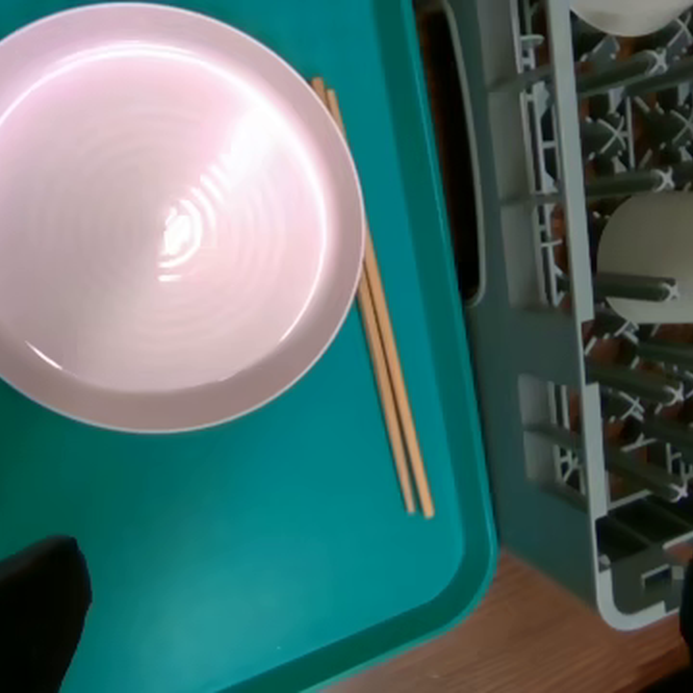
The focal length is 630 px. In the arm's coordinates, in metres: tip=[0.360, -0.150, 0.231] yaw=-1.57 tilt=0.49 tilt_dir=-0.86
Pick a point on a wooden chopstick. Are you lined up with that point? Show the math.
Wooden chopstick: at (382, 347)
Spot straight below the gripper: (210, 353)
Offset right in the image ≈ 0.090 m
Offset up in the image ≈ -0.001 m
Image right, in the arm's axes = (cos(yaw), sin(yaw)) = (cos(-1.57), sin(-1.57)) = (0.001, -1.000)
Image up, in the arm's axes = (-sin(yaw), cos(yaw)) = (1.000, 0.001)
Move = offset right × image right + offset up × image up = 0.090 × (0.001, -1.000) + (-0.001) × (1.000, 0.001) = (-0.001, -0.090) m
Goal = tip + move = (0.360, -0.150) + (-0.001, -0.090) = (0.359, -0.240) m
Distance to move = √((-0.001)² + (-0.090)²) = 0.090 m
Lined up (within 0.02 m)? 0.090 ≥ 0.02, so no
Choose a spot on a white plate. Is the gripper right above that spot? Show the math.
White plate: at (139, 203)
Spot straight below the gripper: (210, 353)
Offset right in the image ≈ -0.030 m
Offset up in the image ≈ 0.071 m
Image right, in the arm's axes = (cos(yaw), sin(yaw)) = (cos(-1.57), sin(-1.57)) = (0.001, -1.000)
Image up, in the arm's axes = (-sin(yaw), cos(yaw)) = (1.000, 0.001)
Move = offset right × image right + offset up × image up = -0.030 × (0.001, -1.000) + 0.071 × (1.000, 0.001) = (0.071, 0.030) m
Goal = tip + move = (0.360, -0.150) + (0.071, 0.030) = (0.431, -0.120) m
Distance to move = √(0.071² + 0.030²) = 0.077 m
Lined up (within 0.02 m)? 0.077 ≥ 0.02, so no
